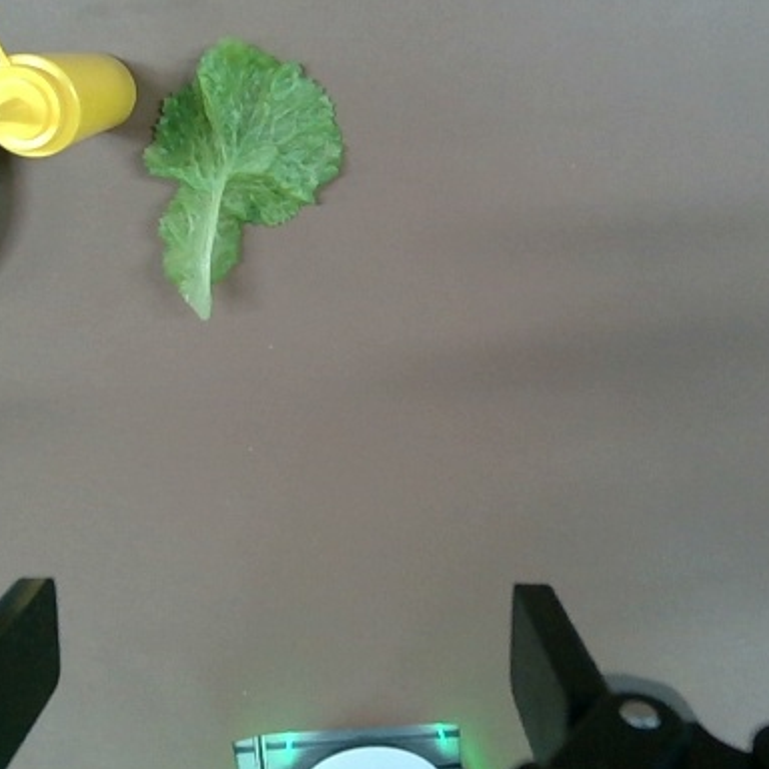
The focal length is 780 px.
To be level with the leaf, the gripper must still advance 0.35 metres.
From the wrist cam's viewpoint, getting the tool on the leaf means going up.
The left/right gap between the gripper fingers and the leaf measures 0.05 metres left.
